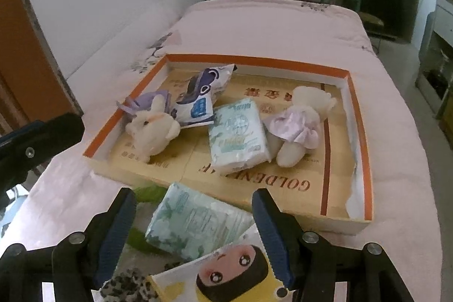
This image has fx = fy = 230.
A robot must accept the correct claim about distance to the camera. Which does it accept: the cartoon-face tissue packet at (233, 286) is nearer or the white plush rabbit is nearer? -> The cartoon-face tissue packet is nearer
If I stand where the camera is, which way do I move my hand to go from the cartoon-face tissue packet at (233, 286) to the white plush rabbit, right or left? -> Left
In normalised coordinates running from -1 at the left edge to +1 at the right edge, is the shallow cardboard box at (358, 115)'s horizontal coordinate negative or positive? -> Positive
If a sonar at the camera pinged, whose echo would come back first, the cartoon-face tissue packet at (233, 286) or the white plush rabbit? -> The cartoon-face tissue packet
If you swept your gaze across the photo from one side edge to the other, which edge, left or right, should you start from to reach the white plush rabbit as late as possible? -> Right
